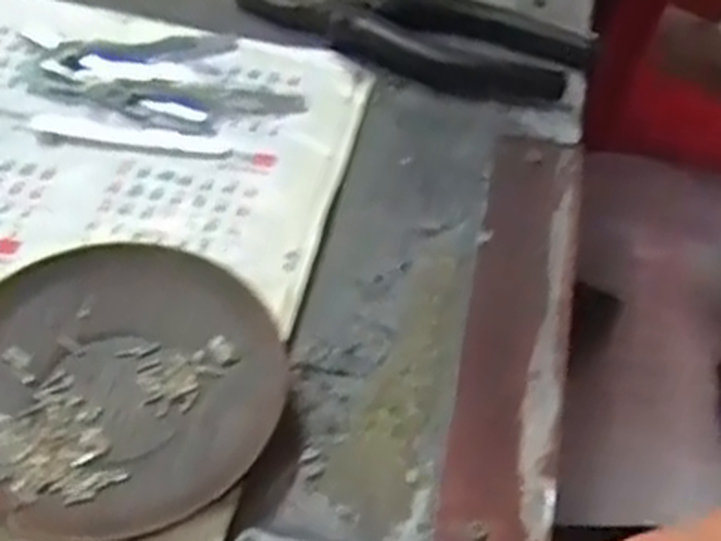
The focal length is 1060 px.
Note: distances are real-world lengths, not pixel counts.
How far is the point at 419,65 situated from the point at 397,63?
0.034ft

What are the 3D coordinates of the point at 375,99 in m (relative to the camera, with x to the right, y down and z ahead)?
(0.006, -0.075, 0.479)

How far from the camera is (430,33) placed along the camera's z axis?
0.489m

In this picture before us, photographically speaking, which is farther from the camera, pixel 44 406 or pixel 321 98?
pixel 321 98

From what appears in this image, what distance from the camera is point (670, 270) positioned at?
44.80 inches

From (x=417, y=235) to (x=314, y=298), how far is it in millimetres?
53

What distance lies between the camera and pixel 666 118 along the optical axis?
4.439 ft

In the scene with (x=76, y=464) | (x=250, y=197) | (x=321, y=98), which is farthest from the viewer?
(x=321, y=98)

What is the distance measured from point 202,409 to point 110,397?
0.033m

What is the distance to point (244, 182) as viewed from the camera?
1.425ft

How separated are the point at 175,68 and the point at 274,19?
0.059m

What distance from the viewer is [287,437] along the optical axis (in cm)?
36.0

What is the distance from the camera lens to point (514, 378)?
1.270ft

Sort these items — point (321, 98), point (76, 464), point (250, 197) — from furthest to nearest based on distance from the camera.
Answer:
point (321, 98) → point (250, 197) → point (76, 464)

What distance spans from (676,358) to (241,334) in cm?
81.8

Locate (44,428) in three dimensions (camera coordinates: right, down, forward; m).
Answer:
(-0.105, 0.053, 0.350)

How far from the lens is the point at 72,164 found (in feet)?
1.449

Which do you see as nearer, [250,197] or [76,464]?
[76,464]

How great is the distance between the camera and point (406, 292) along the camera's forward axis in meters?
0.404

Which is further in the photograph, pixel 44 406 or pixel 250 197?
pixel 250 197

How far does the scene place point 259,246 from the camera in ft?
1.347

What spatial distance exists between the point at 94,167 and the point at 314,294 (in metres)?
0.114

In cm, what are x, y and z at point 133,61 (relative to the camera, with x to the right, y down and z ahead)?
(-10.1, -9.2, 47.8)
